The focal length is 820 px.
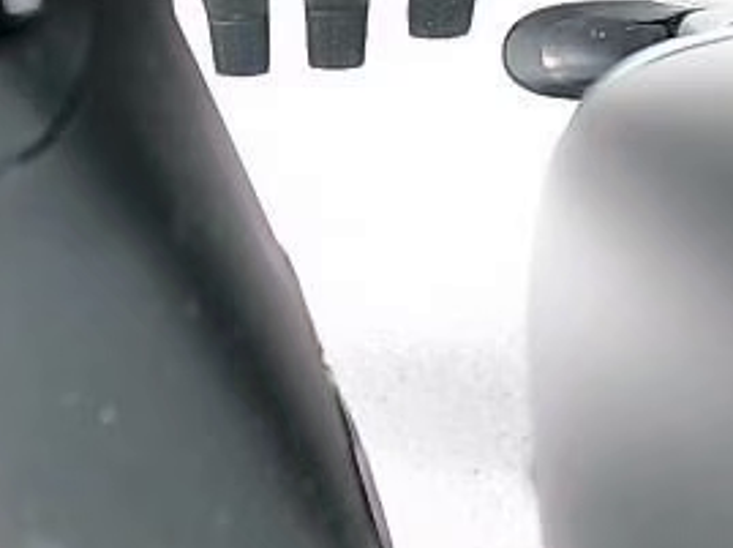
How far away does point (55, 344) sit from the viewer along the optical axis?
0.200ft

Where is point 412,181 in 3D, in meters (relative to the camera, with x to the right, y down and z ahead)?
(0.031, -0.068, 0.598)

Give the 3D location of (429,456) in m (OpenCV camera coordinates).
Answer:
(0.041, 0.131, 0.642)

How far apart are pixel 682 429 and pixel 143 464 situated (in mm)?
71

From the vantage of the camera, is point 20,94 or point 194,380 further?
point 194,380

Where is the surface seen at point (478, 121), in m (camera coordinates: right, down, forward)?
(0.075, -0.107, 0.578)

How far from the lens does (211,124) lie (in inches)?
2.69

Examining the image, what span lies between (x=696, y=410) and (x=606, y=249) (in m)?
0.026

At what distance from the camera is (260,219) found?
77 mm

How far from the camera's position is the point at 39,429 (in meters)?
0.065

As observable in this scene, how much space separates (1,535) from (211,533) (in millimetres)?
19

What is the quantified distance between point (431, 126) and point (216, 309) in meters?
0.530

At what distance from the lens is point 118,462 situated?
70 mm

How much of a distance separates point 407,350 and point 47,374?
57.0 cm

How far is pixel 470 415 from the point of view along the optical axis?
626mm

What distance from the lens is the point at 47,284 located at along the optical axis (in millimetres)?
58

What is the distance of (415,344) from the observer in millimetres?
625

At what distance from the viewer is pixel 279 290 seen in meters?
0.079

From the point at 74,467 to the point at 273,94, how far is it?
559 millimetres
